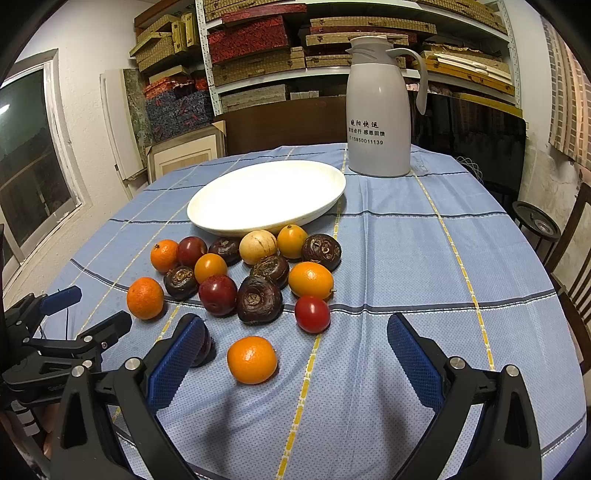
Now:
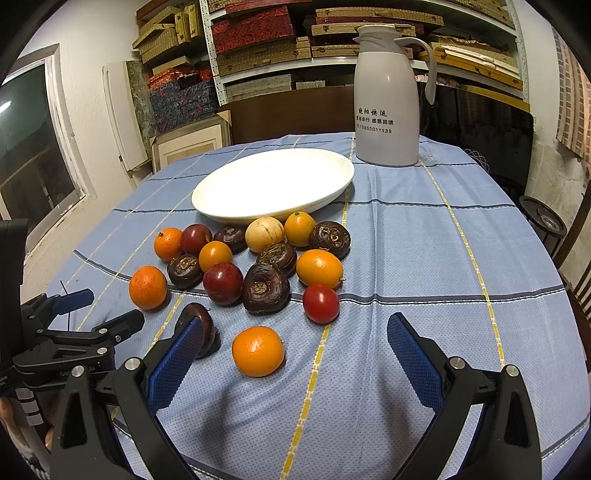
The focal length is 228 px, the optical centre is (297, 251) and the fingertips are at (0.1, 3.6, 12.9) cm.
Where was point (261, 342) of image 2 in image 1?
[255, 351]
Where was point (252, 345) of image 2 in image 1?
[246, 354]
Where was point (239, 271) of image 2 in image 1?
[233, 283]
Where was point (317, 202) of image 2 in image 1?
[309, 214]
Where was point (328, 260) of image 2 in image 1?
[319, 272]
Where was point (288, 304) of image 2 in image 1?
[281, 314]
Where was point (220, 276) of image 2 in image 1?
[215, 288]
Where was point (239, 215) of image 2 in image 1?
[234, 228]
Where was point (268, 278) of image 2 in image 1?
[261, 290]
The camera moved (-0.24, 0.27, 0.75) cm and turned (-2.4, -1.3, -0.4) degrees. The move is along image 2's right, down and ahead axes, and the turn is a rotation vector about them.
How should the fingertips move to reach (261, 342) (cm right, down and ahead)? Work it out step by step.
Match in image 1: (255, 351)
Lens distortion: small
With the camera's turn undone = (255, 351) rotated by (2.4, 1.3, 0.4) degrees = (260, 339)
Shift in y = 339 - 342 = -3 px, too small to triangulate
Estimated depth ≈ 13.9 cm
Right of the camera ≈ -2.3 cm
Down from the camera ≈ 5.9 cm
From the fingertips = (right, down, depth) - fingertips = (-2.3, 5.9, 13.9) - (0.1, 3.6, 12.9) = (-2.4, 2.3, 1.0) cm
Is that point where the fingertips would close? no
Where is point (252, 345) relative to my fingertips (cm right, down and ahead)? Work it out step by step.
Match in image 1: (246, 354)
Lens distortion: small
With the camera's turn undone = (246, 354) rotated by (2.4, 1.3, 0.4) degrees = (252, 342)
Shift in y = 342 - 345 = -3 px, too small to triangulate
Estimated depth ≈ 13.8 cm
Right of the camera ≈ -2.9 cm
Down from the camera ≈ 6.1 cm
From the fingertips = (right, down, depth) - fingertips = (-2.9, 6.1, 13.8) - (0.1, 3.6, 12.9) = (-3.0, 2.5, 0.9) cm
Is that point where the fingertips would close? no
